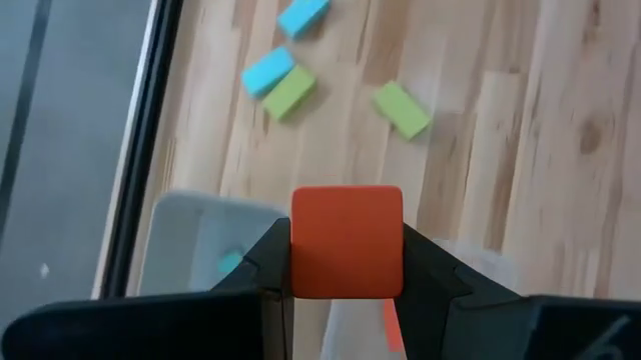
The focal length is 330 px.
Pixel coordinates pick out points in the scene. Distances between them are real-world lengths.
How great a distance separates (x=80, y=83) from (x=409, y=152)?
1.63 m

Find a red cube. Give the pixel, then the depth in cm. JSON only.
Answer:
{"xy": [347, 241], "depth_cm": 8.7}

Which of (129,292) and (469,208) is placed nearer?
(469,208)

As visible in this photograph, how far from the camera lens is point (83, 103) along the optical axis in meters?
1.41

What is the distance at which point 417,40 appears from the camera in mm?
356

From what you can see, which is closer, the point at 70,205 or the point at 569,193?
the point at 569,193

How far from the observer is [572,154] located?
324 millimetres

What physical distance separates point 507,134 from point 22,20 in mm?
2075

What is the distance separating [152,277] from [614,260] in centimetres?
44.9

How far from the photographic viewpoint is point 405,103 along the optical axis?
13.37 inches

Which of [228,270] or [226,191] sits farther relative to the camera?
[226,191]

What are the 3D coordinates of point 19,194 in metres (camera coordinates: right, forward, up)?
(-1.359, 1.438, -0.052)

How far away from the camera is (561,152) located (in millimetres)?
326

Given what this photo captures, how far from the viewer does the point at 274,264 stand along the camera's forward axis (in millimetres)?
74

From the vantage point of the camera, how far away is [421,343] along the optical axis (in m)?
0.08

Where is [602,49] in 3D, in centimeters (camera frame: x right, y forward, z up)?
(28.4, 32.6, 13.6)

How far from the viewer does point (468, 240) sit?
1.097 ft

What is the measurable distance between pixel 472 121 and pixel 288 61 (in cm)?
20.9
